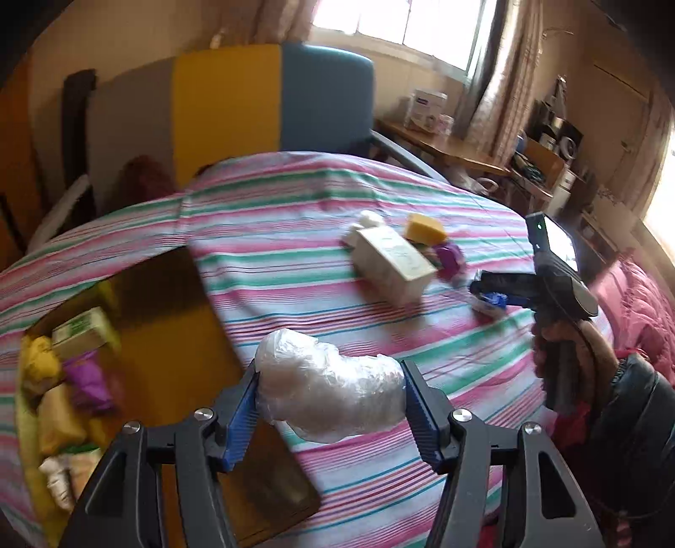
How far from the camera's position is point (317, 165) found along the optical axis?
0.434 m

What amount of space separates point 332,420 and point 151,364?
0.214m

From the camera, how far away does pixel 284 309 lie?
27.7 centimetres

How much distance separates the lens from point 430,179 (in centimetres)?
58.2

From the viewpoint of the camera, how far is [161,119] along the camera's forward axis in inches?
22.75

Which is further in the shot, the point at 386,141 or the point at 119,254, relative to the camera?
the point at 386,141

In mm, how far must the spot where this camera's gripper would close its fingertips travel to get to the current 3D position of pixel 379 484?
133

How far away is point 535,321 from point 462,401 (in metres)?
0.122

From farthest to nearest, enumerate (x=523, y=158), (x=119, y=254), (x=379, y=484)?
1. (x=523, y=158)
2. (x=119, y=254)
3. (x=379, y=484)

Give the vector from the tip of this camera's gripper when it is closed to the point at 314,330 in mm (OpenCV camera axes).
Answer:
(-18, 3, 135)

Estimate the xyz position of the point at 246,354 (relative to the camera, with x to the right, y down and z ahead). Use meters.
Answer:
(-0.081, 0.058, 0.234)

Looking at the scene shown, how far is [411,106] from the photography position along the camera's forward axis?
938 mm

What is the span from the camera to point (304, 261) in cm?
33.4

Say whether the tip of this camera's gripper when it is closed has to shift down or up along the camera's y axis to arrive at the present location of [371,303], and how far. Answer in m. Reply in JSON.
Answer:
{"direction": "up", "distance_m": 0.024}

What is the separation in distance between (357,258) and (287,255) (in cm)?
9.3

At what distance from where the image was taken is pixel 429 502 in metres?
0.156

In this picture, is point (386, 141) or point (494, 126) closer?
point (386, 141)

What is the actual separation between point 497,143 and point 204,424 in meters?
1.846

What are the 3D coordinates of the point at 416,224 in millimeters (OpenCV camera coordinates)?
(128, -107, 371)

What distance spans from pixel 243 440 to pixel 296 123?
0.958 m

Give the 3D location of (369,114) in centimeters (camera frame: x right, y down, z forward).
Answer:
(14.8, -70.0, 83.0)

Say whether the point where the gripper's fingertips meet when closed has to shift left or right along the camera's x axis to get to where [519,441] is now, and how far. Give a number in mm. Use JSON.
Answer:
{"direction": "right", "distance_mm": 59}

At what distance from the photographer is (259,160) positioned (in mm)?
453

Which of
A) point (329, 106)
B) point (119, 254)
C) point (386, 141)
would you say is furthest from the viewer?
point (386, 141)

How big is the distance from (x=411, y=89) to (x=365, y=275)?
1352mm

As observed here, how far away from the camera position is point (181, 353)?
0.221 meters

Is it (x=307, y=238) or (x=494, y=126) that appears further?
(x=494, y=126)
